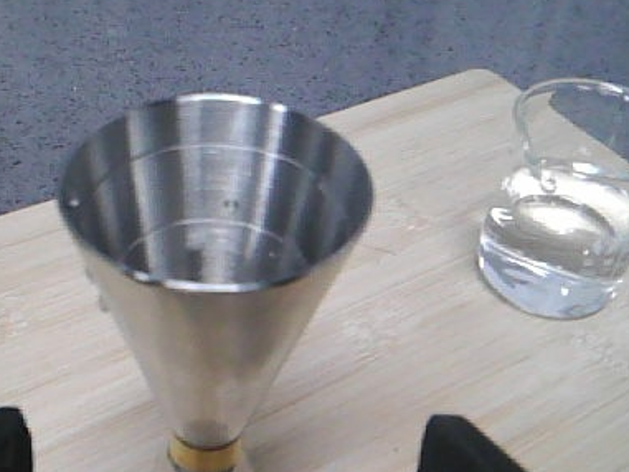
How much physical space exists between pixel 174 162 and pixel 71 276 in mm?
139

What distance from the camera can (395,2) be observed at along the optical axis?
478 mm

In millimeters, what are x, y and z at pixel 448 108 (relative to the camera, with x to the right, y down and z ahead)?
(58, -56, 363)

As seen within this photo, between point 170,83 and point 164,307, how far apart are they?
303mm

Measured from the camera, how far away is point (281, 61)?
416 mm

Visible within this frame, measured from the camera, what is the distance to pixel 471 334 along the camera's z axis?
26.3cm

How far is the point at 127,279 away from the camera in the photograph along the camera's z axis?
10.2 centimetres

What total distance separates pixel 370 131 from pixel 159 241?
0.716 ft

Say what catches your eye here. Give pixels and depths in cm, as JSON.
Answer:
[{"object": "jigger", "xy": [210, 368], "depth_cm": 11.6}]

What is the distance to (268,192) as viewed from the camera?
5.50 inches

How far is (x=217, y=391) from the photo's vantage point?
0.404 feet

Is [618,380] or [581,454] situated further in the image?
[618,380]

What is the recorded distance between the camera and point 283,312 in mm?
111

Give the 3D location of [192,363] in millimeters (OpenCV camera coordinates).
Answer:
(-17, 18, 115)

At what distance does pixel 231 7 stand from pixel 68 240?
9.00 inches

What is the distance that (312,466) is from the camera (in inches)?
8.64

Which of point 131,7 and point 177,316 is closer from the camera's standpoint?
point 177,316
